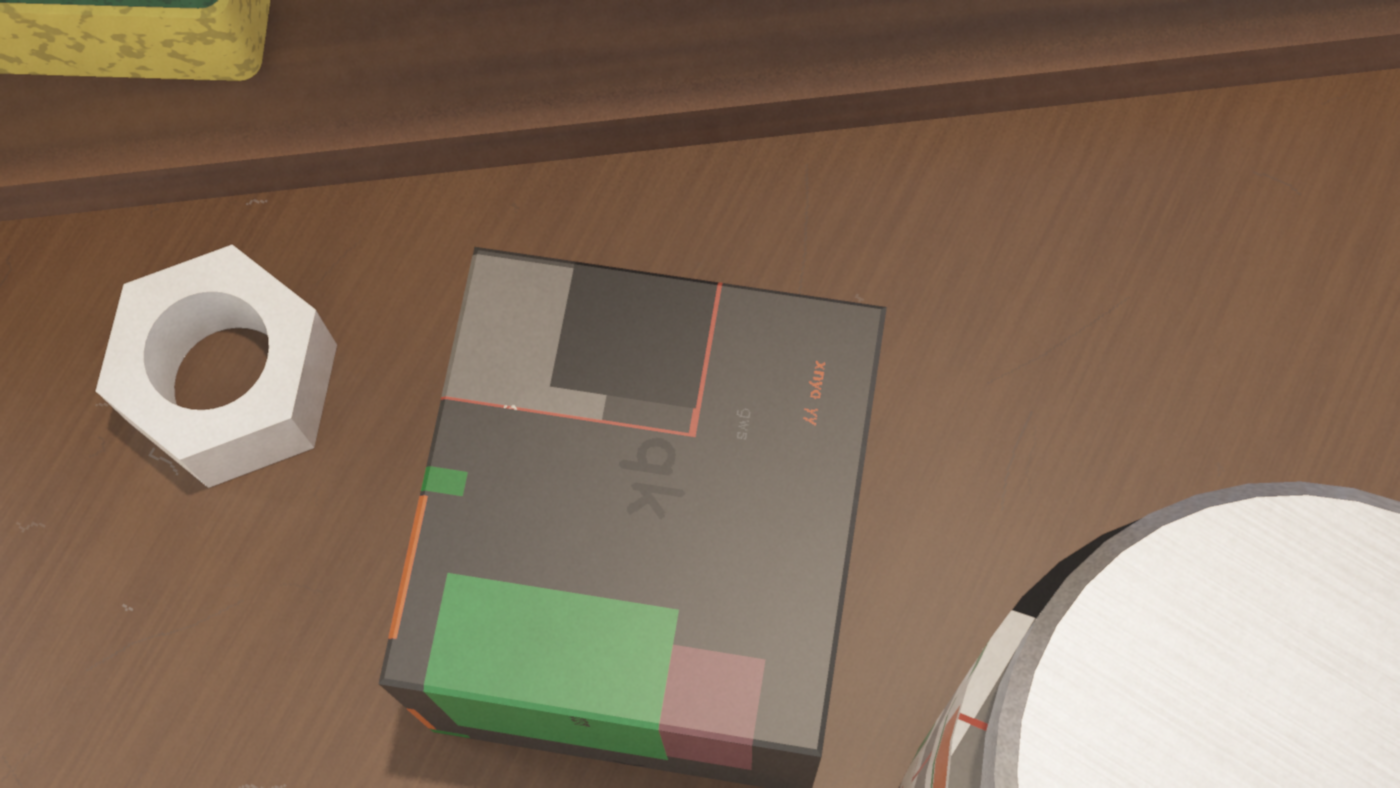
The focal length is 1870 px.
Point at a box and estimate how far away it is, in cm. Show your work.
Pixel: (638, 519)
Edge pixels: (594, 758), (665, 274)
Apparent size = √((665 - 594)² + (758 - 274)²) = 489 px
Physical size ≈ 7.4 cm
Depth = focal length × physical size / apparent size = 1870 × 7.4 / 489 = 28.3 cm
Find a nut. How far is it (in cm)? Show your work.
Pixel: (187, 318)
Edge pixels: (124, 286), (314, 441)
Apparent size = √((314 - 124)² + (441 - 286)²) = 245 px
Physical size ≈ 4.0 cm
Depth = focal length × physical size / apparent size = 1870 × 4.0 / 245 = 30.5 cm
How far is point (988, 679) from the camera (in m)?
0.20
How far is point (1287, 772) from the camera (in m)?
0.18
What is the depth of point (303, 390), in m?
0.30
